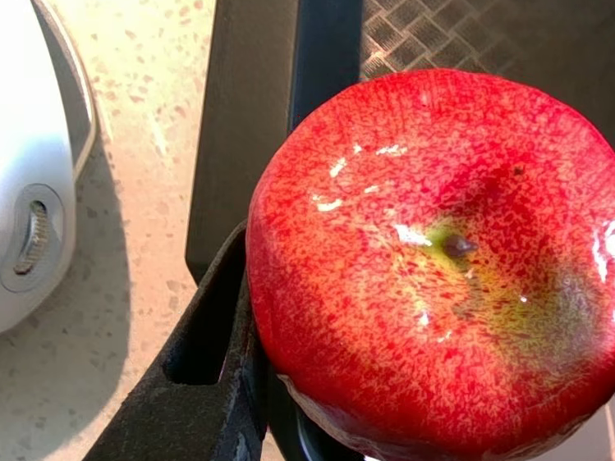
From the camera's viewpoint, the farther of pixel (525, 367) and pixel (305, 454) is pixel (305, 454).
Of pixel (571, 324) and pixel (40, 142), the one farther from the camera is pixel (40, 142).
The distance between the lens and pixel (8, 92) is 15.0 centimetres.
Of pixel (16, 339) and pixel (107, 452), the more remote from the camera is pixel (16, 339).
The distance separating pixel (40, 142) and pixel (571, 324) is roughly 14.1 centimetres.
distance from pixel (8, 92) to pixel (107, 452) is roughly 11.3 centimetres
